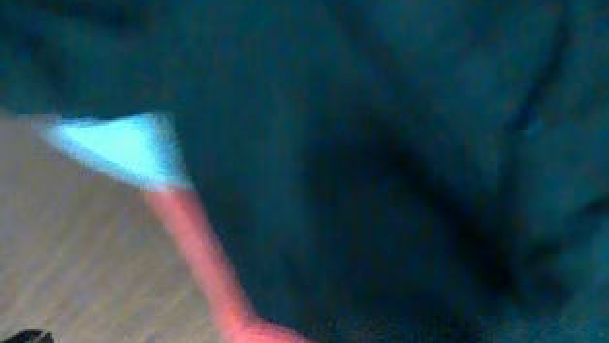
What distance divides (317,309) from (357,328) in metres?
0.013

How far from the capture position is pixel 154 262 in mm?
212

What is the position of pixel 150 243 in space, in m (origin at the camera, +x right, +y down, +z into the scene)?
(-0.050, 0.024, 0.213)

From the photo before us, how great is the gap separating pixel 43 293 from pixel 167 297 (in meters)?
0.046

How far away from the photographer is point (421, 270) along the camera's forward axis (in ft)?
0.543

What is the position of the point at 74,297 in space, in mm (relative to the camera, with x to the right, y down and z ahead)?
(-78, 43, 220)

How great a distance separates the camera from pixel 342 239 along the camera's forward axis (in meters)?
0.170

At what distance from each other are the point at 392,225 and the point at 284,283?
3.5 cm

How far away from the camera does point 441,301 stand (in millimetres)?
163

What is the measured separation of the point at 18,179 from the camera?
0.739 feet

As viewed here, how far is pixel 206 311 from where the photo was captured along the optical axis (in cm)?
20.8

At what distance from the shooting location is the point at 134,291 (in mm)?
214

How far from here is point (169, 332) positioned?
21.1 cm

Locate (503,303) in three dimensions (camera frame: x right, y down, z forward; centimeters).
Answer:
(5.3, 3.5, 16.0)

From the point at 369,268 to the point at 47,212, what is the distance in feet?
0.388

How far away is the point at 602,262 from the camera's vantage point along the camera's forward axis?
0.153 m
